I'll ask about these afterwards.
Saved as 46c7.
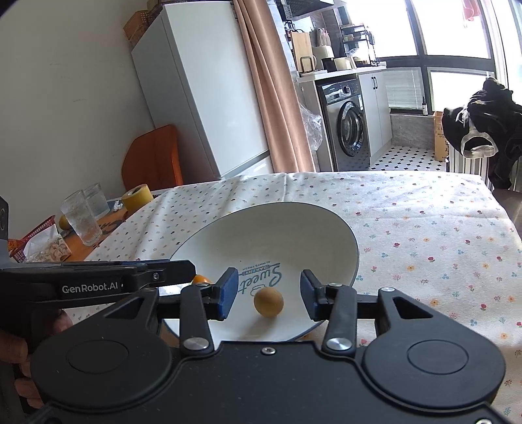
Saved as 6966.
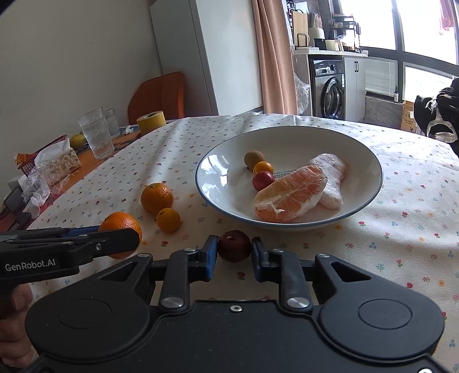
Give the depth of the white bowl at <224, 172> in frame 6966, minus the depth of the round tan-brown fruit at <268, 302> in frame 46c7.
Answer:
6.9 centimeters
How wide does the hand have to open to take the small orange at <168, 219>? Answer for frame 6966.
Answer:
~2.6 centimeters
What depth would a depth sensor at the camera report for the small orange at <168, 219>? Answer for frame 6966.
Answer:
~20.8 centimeters
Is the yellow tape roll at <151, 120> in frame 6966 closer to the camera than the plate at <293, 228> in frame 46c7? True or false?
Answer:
False
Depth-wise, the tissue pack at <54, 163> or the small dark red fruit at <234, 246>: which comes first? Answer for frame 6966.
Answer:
The small dark red fruit
